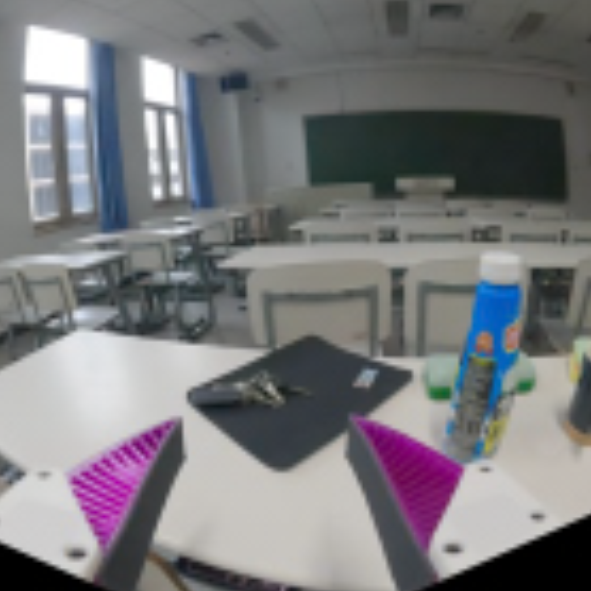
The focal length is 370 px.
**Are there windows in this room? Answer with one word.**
Yes

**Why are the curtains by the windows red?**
The curtains are actually blue, not red.

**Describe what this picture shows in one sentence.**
A gripper with purple-lined fingers reaches over a white desk holding a dark flat mat with keys and a blue bottle, in an empty classroom with rows of desks and a chalkboard.

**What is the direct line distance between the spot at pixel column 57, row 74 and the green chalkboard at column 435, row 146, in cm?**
546 centimeters

